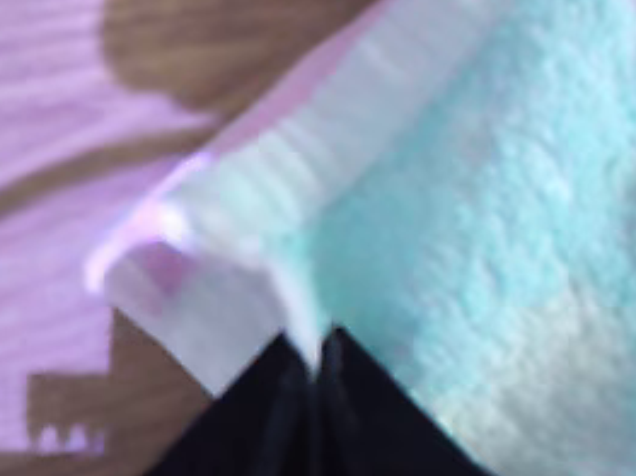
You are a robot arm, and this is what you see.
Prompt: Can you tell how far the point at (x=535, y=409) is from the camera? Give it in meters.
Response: Approximately 0.143 m

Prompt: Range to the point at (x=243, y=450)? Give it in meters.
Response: Approximately 0.101 m

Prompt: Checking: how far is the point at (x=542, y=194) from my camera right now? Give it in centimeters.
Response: Approximately 14.4 cm

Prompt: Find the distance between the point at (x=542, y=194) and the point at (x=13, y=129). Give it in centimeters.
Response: Approximately 7.8 cm

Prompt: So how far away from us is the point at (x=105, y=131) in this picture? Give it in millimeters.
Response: Approximately 160 mm

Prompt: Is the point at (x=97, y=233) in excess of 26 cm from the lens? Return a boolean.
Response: False

